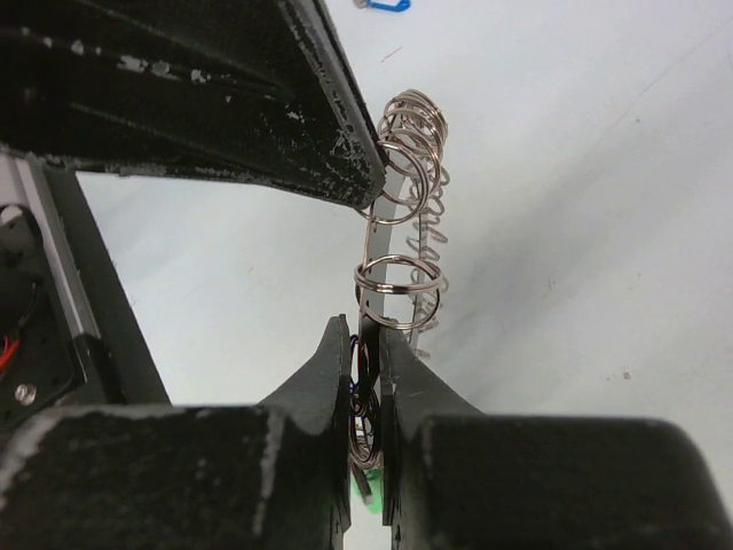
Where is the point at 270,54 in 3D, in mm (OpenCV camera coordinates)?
(-21, -46, 91)

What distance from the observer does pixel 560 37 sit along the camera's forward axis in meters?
0.395

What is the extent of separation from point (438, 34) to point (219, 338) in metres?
0.345

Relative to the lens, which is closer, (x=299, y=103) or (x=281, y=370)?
(x=299, y=103)

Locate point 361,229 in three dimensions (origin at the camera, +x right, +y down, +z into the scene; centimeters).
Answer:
(-0.8, -3.7, 35.0)

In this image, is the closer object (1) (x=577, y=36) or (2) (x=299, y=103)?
(2) (x=299, y=103)

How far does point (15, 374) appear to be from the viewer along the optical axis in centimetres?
34.4

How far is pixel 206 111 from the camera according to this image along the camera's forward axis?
98 mm

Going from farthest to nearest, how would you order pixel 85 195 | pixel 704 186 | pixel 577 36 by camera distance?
pixel 85 195
pixel 577 36
pixel 704 186

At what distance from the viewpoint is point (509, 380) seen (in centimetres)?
27.7

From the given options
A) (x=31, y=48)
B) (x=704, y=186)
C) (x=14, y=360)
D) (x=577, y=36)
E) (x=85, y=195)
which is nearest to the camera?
(x=31, y=48)

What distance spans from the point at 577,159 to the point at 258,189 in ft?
0.853

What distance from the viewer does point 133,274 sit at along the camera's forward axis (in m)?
0.376

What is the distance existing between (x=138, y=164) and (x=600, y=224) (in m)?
0.301

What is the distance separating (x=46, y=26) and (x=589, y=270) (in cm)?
30.2

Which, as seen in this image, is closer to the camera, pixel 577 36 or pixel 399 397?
pixel 399 397

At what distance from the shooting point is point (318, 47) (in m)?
0.093

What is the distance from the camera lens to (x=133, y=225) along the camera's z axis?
401mm

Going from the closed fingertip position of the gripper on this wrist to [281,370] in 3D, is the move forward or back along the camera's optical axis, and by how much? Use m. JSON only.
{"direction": "forward", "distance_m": 0.160}

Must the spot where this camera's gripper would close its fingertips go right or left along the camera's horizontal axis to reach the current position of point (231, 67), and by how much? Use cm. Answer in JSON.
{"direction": "left", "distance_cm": 2.7}

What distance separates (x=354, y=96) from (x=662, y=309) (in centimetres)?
26.0

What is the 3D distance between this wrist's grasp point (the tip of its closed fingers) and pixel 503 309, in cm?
17.4

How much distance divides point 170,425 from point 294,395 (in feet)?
0.168

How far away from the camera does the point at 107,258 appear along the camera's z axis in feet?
1.291

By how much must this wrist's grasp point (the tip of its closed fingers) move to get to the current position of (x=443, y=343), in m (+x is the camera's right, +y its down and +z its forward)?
(0.049, 0.026, 0.147)

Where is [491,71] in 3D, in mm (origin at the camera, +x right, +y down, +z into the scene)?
(106, -182, 394)

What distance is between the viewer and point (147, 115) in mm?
96
